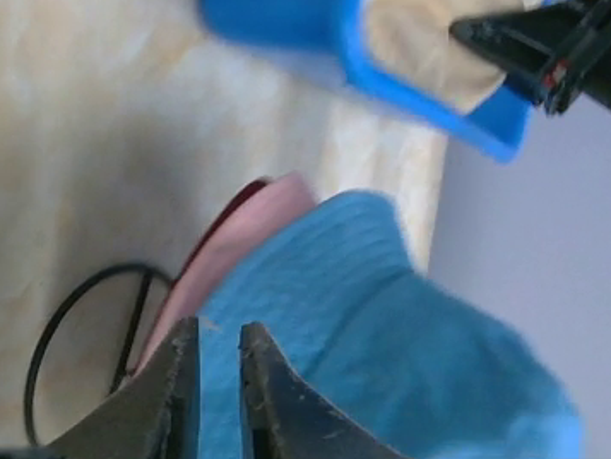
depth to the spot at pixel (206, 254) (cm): 27.9
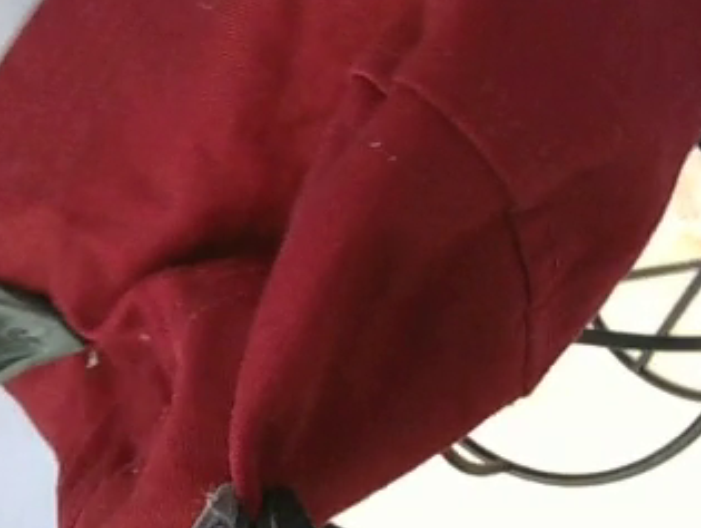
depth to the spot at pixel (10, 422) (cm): 90.0
